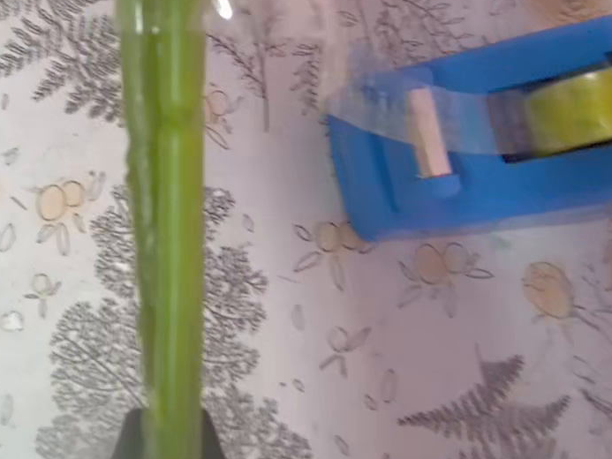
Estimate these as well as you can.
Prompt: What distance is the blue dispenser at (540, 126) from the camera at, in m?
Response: 0.203 m from the camera.

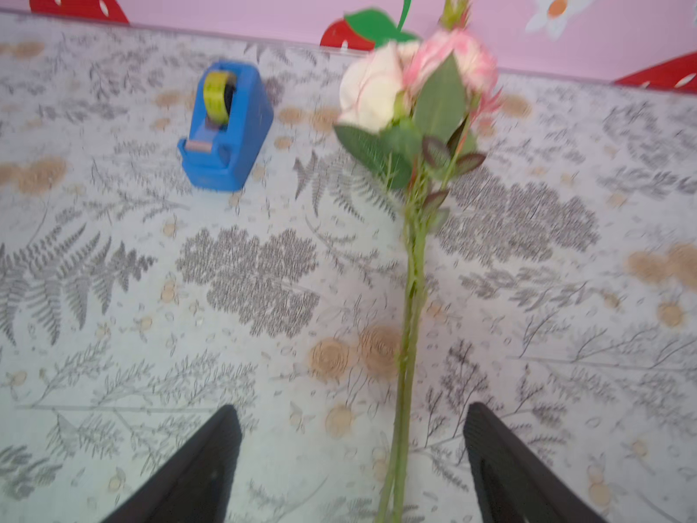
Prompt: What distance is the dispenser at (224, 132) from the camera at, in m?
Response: 0.277 m from the camera.

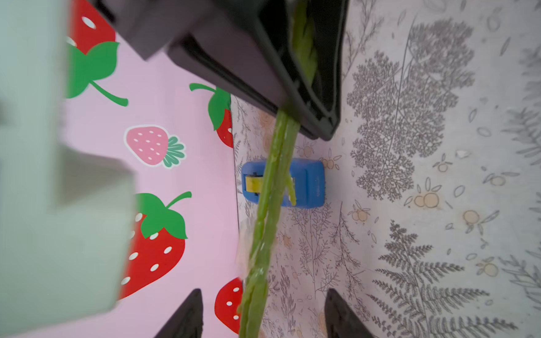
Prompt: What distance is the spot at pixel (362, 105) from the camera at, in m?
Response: 0.195 m from the camera.

